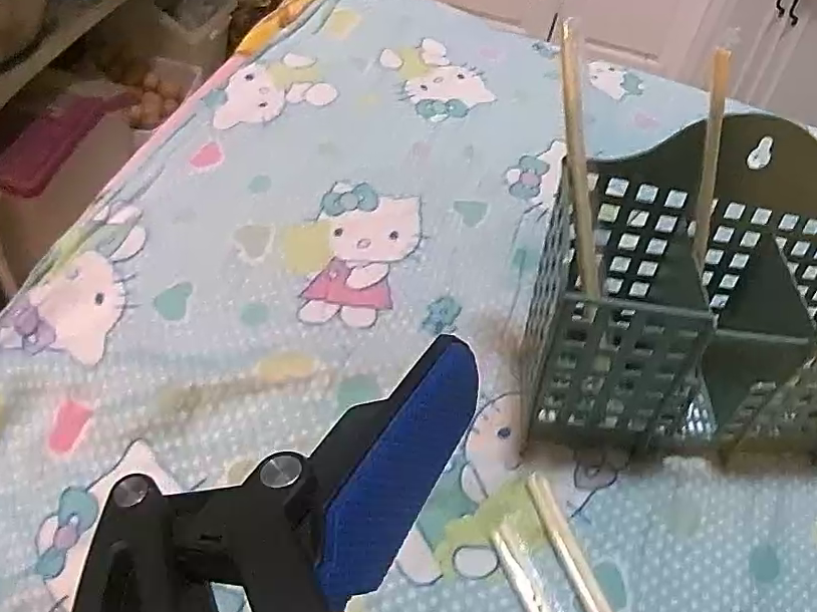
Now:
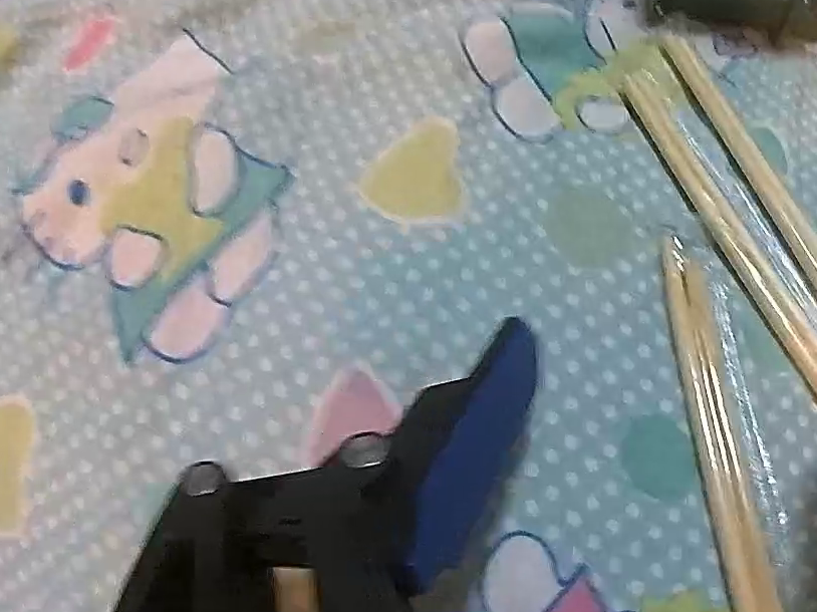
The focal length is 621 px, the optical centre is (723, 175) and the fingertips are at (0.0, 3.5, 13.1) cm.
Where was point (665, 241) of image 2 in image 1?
out of view
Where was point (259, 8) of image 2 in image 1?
[198, 427]
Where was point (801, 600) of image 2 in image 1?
out of view
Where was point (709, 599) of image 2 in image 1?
out of view
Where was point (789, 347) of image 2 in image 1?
out of view
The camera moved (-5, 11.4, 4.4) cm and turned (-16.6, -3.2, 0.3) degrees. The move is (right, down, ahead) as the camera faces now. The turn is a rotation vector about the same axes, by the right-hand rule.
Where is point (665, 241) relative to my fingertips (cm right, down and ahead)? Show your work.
In image 1: out of view, so can't triangulate
Depth ~ 17.8 cm
Right of the camera = (x - centre x) * depth / focal length = (665 - 723) * 17.8 / 621 = -1.7 cm
Down from the camera = (y - centre y) * depth / focal length = (241 - 175) * 17.8 / 621 = 1.9 cm
From the fingertips = (right, down, depth) - fingertips = (-1.7, 1.9, 17.8) - (0.0, 3.5, 13.1) = (-1.7, -1.6, 4.7) cm
Would the fingertips close on that exact spot? no
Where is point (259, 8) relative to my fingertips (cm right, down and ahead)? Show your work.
In image 1: (198, 427)
Lens distortion: too large to triangulate
Depth ~ 17.0 cm
Right of the camera ~ -16.6 cm
Down from the camera ~ -6.0 cm
From the fingertips = (right, down, depth) - fingertips = (-16.6, -6.0, 17.0) - (0.0, 3.5, 13.1) = (-16.6, -9.5, 3.9) cm
Would the fingertips close on that exact spot? no
